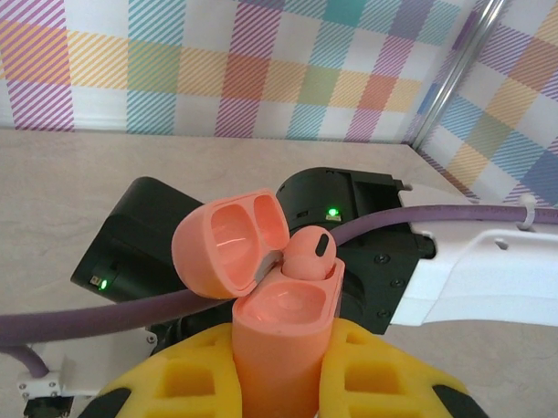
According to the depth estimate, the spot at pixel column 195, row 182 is 24.1 in from the camera.
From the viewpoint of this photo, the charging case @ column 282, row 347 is 2.6 in away.
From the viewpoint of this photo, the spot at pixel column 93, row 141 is 24.4 in away.
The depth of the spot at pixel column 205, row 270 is 2.8 in.
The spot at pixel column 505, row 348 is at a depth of 20.1 in.
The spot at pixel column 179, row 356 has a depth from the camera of 2.8 in.
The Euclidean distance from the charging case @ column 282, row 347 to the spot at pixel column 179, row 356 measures 0.8 in.
